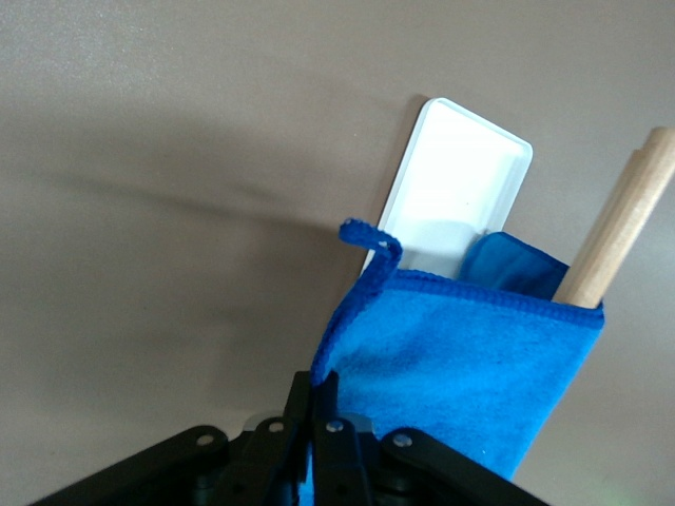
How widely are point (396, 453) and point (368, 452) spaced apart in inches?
0.40

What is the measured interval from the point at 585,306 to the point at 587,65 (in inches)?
9.27

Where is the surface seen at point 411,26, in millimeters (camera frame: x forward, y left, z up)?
(250, -44, 142)

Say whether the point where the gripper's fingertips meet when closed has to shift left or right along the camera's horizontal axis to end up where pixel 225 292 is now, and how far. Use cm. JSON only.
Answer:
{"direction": "left", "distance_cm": 6.2}

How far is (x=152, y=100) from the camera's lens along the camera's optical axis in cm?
20.4

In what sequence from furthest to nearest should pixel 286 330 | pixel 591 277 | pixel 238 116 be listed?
pixel 286 330 > pixel 238 116 > pixel 591 277

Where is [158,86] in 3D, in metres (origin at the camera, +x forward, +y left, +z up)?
(0.204, 0.091, 0.086)

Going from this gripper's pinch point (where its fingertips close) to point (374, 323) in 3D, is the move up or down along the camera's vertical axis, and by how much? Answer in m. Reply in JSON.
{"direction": "up", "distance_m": 0.036}

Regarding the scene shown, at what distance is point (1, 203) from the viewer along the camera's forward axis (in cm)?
19.2

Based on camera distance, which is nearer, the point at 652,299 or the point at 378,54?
the point at 378,54

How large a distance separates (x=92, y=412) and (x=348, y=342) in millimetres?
182

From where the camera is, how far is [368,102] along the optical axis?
0.254m

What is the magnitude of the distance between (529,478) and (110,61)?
1.960 ft

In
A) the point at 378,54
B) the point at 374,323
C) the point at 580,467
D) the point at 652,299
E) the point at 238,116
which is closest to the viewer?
the point at 374,323

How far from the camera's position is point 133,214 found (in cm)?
21.8

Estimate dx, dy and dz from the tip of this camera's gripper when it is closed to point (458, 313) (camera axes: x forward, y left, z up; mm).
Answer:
(6, -59, 39)

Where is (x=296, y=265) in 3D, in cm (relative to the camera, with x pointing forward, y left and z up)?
(27.0, 2.9, -0.5)

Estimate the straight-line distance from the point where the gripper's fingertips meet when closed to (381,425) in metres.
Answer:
0.034

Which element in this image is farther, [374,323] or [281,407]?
[281,407]

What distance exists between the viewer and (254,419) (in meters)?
0.271

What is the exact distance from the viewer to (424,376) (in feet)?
0.586

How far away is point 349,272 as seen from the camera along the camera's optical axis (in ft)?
0.951

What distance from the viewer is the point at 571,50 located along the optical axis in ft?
1.016

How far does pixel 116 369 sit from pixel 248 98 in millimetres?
175

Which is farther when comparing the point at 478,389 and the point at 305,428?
the point at 478,389

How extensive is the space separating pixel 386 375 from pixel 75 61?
0.200m

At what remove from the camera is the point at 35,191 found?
0.196m
